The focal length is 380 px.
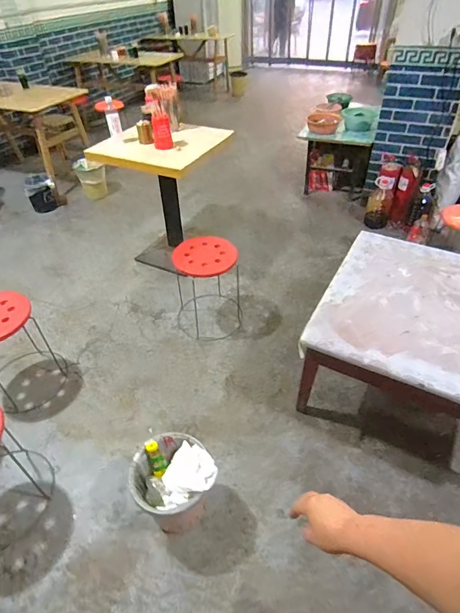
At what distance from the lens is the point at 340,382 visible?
68.21 inches

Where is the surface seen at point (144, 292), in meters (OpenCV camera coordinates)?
(-0.521, -0.085, 2.310)

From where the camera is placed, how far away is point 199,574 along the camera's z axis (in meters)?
1.158

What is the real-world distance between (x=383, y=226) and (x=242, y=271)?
3.413 feet

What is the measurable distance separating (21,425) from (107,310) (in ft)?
2.408

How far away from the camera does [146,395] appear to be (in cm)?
170.1

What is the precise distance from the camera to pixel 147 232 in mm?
2674

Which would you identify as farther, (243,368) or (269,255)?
(269,255)

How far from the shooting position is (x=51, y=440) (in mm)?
1552

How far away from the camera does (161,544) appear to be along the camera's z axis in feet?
4.164

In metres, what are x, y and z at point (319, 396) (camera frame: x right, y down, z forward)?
(0.398, 0.398, 1.679)

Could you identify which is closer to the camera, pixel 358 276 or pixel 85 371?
pixel 358 276

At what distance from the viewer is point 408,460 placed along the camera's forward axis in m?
1.444

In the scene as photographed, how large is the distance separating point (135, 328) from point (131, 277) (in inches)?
21.06

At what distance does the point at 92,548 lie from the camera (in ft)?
3.935

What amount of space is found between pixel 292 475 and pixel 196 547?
1.370 feet

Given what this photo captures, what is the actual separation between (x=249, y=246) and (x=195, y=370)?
1.081 metres

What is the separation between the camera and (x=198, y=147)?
1946mm

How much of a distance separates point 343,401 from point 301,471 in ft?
1.486

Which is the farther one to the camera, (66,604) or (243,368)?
(243,368)

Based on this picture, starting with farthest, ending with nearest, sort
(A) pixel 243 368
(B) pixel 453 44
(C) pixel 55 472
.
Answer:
(B) pixel 453 44 > (A) pixel 243 368 > (C) pixel 55 472

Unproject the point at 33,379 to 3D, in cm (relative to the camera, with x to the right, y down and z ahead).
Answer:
(-93.0, 34.6, 179.2)

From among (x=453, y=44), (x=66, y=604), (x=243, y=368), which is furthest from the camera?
(x=453, y=44)
